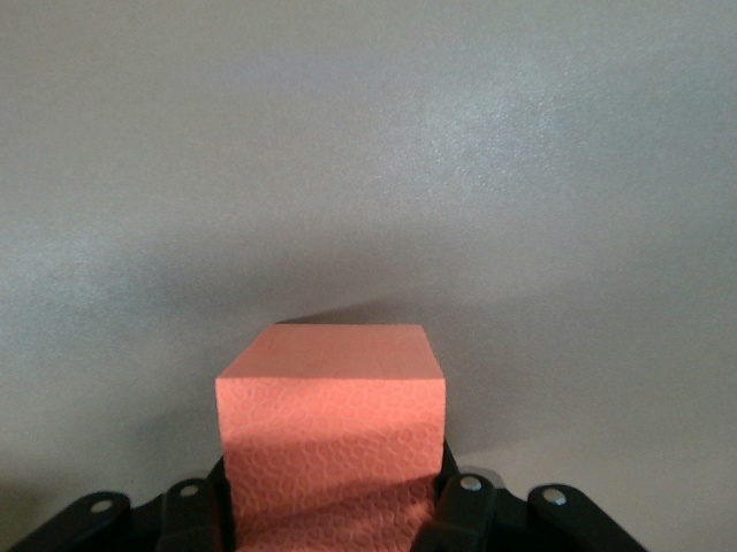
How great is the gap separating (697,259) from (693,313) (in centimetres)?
2.1

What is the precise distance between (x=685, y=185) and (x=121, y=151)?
209 millimetres

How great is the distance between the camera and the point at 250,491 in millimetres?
115

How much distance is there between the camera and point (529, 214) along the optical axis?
166 millimetres

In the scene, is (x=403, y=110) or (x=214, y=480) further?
(x=403, y=110)

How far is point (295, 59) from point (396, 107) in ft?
0.13

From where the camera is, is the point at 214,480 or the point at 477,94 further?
the point at 477,94

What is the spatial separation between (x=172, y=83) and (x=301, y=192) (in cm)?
6.0

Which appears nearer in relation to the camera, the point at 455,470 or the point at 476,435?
the point at 455,470

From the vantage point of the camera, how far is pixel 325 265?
6.63 inches

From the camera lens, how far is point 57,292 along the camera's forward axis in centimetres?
16.9

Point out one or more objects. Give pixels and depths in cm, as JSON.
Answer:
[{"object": "orange block", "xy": [334, 391], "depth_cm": 11.0}]

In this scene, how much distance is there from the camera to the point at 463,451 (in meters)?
0.18

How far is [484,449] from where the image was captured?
181 mm

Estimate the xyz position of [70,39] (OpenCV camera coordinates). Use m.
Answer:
(-0.106, -0.084, 0.155)

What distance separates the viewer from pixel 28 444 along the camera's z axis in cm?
17.8

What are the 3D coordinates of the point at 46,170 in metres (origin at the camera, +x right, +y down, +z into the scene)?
(-0.119, -0.039, 0.162)

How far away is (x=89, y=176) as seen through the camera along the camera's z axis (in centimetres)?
16.2
